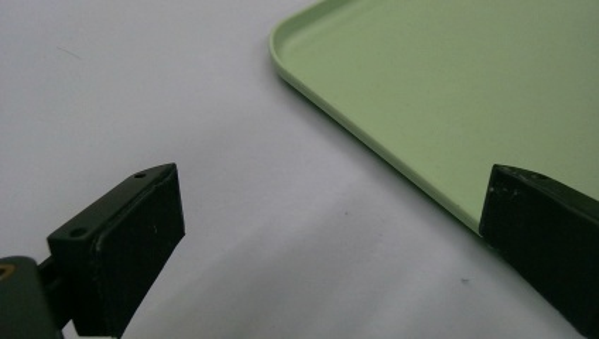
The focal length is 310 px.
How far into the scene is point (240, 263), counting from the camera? 5.2 inches
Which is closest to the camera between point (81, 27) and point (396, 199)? point (396, 199)
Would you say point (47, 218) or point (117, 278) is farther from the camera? point (47, 218)
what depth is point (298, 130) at 6.7 inches
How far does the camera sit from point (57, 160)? 5.9 inches
